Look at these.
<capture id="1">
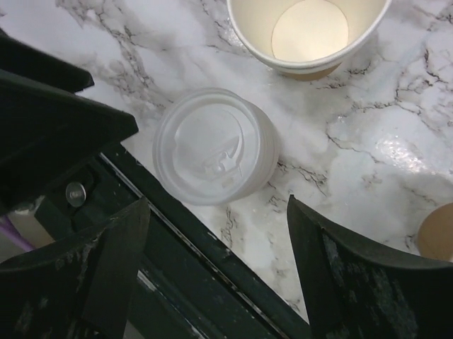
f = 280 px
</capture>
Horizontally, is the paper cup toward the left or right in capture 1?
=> right
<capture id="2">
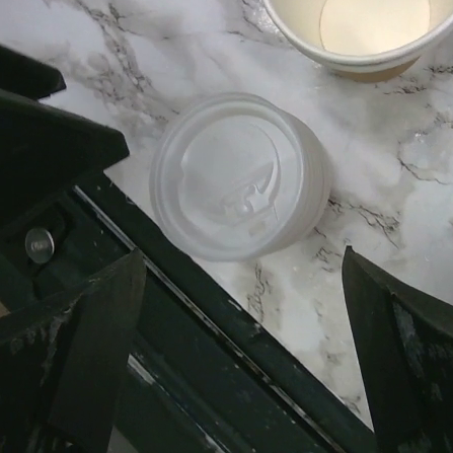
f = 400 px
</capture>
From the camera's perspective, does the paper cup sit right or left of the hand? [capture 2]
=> right
